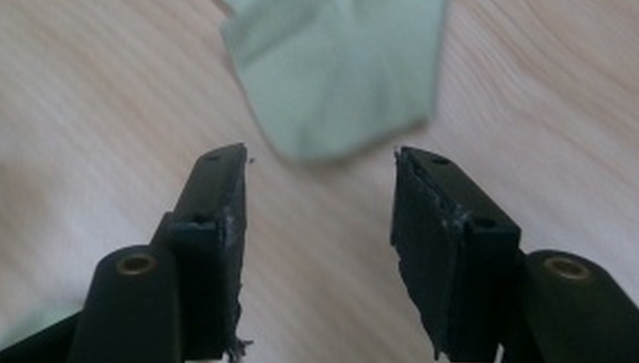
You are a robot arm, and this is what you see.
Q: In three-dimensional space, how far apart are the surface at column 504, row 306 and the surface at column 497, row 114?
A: Around 122 millimeters
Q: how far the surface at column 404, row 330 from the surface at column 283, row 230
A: Around 54 millimeters
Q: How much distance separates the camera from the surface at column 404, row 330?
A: Around 172 millimeters
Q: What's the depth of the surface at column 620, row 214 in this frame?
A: Around 180 millimeters
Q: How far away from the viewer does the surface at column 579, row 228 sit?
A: Around 179 millimeters
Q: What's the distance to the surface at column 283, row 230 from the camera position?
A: Around 177 millimeters
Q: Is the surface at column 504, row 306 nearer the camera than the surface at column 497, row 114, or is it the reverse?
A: The surface at column 504, row 306
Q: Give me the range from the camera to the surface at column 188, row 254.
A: Around 73 millimeters
